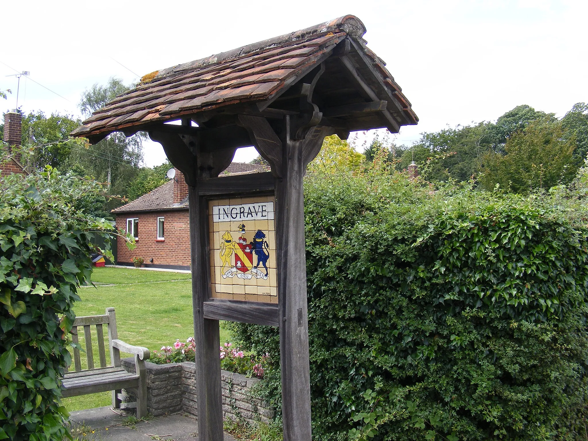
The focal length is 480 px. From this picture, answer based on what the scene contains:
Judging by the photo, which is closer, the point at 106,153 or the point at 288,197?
the point at 288,197

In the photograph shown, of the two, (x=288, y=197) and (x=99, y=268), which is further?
(x=99, y=268)

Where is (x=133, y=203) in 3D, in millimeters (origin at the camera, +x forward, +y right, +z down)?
(29125, -9832, -1009)

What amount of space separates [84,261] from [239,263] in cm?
113

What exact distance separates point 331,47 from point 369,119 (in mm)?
927

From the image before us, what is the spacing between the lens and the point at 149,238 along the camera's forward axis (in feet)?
88.3

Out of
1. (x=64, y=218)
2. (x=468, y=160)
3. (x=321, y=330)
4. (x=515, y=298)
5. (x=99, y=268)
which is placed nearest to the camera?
(x=64, y=218)

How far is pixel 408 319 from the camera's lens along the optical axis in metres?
4.08

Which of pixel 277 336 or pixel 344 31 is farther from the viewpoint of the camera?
pixel 277 336

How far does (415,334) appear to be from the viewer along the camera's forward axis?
13.4 feet

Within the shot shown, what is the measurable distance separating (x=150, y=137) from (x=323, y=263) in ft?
6.53

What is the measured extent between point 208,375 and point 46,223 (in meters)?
1.98

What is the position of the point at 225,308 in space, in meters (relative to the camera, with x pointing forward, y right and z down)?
(3.78, -0.54, 0.70)

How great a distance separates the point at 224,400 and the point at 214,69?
11.7 ft

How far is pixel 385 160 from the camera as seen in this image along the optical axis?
9.26 m

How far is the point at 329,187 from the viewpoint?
521 centimetres

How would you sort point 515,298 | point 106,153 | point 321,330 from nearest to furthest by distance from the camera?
point 515,298 → point 321,330 → point 106,153

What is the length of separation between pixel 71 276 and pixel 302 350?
1638mm

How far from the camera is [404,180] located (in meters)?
5.71

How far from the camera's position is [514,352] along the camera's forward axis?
12.2ft

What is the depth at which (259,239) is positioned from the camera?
3.58m

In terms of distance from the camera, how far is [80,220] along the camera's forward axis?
121 inches

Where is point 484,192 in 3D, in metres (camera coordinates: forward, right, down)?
(4.55, 1.82, -0.27)
